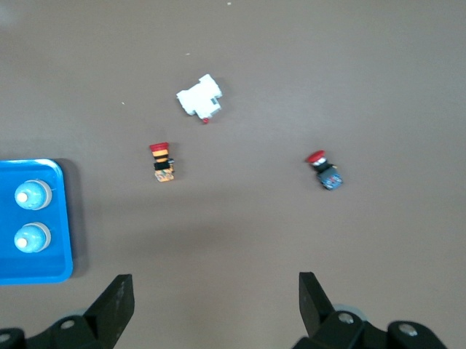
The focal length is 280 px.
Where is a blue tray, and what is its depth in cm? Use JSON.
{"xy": [49, 265], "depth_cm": 61.3}
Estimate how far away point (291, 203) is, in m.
0.589
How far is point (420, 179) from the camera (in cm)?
57.7
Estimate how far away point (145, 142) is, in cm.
58.6
